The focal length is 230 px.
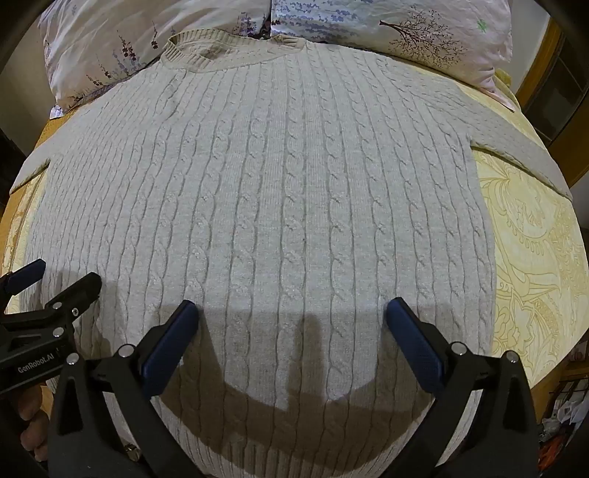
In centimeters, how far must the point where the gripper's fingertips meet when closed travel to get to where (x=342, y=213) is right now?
5.9

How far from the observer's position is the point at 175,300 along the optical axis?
0.111 meters

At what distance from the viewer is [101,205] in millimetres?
136

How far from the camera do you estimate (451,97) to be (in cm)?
18.9

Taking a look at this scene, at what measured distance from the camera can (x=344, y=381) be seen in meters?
0.096

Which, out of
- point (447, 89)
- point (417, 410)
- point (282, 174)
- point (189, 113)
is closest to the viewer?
point (417, 410)

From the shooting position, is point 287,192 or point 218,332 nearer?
point 218,332

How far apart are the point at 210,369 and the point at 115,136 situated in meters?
0.240

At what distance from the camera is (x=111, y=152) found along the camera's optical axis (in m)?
0.158

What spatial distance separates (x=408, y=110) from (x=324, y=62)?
4.56 inches

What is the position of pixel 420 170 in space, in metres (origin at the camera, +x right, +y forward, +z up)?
(0.094, 0.145, 0.052)

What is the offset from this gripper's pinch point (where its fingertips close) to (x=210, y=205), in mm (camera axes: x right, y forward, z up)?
(-52, 3, 58)

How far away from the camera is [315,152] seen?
14.8 centimetres

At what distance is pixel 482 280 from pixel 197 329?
0.578 feet

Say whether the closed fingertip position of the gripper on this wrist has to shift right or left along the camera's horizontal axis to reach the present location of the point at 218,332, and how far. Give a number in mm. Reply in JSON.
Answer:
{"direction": "left", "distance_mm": 40}

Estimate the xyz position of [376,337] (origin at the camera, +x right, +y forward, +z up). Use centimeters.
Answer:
(4.2, 10.4, -5.0)

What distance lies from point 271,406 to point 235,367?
0.028 m

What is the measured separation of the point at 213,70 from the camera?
0.676 ft

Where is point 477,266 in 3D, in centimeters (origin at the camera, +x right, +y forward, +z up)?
(12.2, 11.5, -1.8)

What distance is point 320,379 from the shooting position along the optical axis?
97mm

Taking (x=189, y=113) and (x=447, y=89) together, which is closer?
(x=189, y=113)

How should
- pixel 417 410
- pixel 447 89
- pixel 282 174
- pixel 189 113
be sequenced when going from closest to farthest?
pixel 417 410 → pixel 282 174 → pixel 189 113 → pixel 447 89

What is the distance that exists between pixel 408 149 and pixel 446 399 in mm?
169

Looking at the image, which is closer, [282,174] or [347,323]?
[347,323]

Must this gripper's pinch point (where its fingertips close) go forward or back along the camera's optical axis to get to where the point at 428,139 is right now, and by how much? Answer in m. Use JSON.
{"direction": "forward", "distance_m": 0.029}

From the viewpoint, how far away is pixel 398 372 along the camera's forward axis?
3.79 inches
